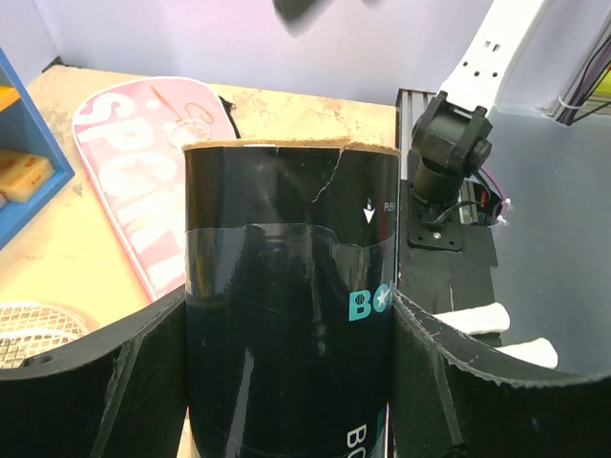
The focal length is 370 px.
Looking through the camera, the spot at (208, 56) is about 28.9 in away.
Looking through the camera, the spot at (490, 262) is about 18.3 in away.
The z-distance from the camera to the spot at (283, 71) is 28.7 in.
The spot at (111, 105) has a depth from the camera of 24.5 in.
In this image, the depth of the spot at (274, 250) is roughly 3.6 in.
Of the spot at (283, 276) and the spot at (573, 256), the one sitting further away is the spot at (573, 256).
